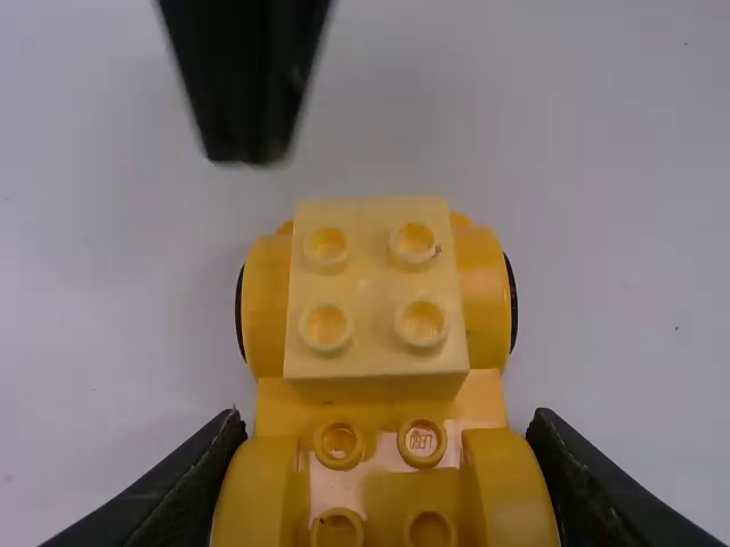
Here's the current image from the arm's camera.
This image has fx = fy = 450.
* **forward TCP travel left to the wheels at (512, 301):** 1.6 centimeters
* **gripper lateral delta to the wheels at (512, 301):** right by 3.0 centimeters
* **gripper-frame in-plane TCP move to the pale yellow block at (376, 284):** left by 0.0 centimeters, up by 3.5 centimeters
